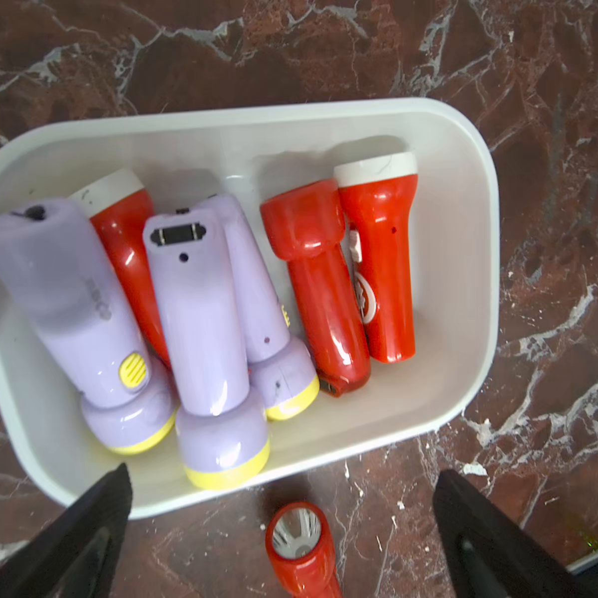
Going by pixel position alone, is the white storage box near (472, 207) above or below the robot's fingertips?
Above.
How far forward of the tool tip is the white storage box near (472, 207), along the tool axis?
4.9 inches.
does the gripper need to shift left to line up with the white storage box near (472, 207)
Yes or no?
no
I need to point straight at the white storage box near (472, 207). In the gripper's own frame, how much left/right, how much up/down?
Right: 4.2 inches, up: 1.8 inches.
